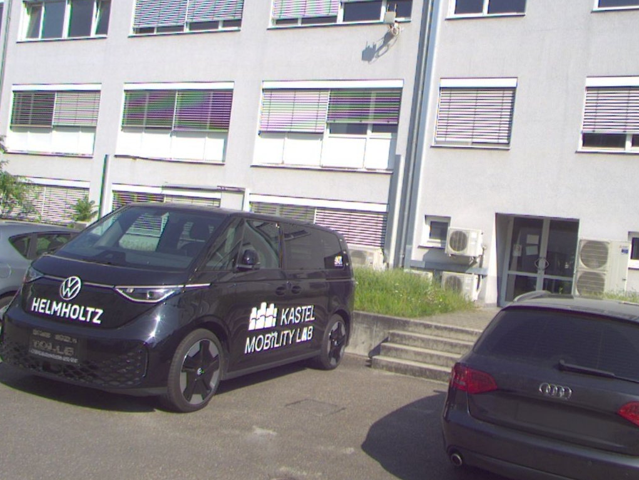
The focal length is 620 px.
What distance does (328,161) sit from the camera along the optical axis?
16.7m

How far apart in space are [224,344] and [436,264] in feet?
31.1

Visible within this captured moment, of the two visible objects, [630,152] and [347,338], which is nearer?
[347,338]

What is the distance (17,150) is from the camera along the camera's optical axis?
22729 millimetres

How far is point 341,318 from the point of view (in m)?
8.37

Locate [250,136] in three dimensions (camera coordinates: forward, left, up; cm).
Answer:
(1775, 193, 280)

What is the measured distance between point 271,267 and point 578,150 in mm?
9512

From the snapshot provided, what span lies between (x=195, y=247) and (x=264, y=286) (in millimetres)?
1648

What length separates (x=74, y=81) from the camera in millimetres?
21354

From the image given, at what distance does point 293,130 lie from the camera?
56.2 feet

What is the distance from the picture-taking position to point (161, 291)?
214 inches

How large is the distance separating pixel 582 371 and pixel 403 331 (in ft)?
18.7

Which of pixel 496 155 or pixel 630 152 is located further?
pixel 496 155

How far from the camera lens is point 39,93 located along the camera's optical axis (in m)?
22.3

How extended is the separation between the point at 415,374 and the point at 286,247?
109 inches

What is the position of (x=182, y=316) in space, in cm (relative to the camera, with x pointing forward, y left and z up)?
(532, 115, -62)

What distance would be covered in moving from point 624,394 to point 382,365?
527 centimetres

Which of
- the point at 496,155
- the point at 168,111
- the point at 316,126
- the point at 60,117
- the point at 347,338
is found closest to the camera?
the point at 347,338

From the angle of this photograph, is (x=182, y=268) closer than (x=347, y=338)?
Yes

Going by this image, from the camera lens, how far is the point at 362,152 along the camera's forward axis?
16235mm

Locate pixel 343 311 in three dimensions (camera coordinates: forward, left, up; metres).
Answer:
(8.70, -0.35, -0.97)

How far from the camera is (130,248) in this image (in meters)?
6.24

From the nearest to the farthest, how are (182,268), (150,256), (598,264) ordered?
1. (182,268)
2. (150,256)
3. (598,264)
